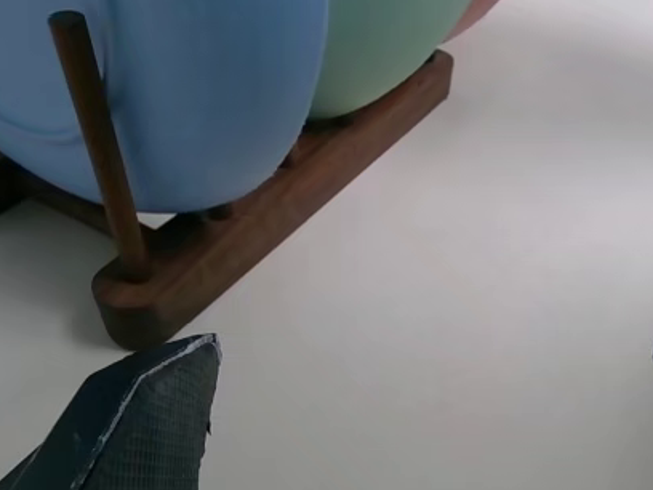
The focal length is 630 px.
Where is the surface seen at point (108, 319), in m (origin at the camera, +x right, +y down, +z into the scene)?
(-0.065, 0.023, 0.196)

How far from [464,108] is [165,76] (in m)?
0.194

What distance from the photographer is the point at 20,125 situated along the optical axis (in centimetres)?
19.7

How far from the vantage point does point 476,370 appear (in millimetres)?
192

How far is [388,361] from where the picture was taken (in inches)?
7.68

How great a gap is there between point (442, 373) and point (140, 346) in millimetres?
93

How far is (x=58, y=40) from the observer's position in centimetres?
14.8

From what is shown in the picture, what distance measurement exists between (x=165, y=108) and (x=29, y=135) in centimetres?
6.2

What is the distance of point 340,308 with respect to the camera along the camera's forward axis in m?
0.212

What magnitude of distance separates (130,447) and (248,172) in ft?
0.381

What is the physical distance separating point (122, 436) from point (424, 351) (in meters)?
0.140

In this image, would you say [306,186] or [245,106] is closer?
[245,106]

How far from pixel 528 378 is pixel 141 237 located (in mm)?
122

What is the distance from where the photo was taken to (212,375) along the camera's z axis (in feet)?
0.331

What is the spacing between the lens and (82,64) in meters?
0.152

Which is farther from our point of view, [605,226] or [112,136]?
[605,226]

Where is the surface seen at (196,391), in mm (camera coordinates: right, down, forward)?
(-19, 21, 92)

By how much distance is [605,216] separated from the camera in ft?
0.822

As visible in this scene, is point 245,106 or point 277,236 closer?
point 245,106

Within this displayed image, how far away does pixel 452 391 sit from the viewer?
0.609ft

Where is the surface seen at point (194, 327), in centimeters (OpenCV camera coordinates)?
(-4.1, 2.6, 20.6)
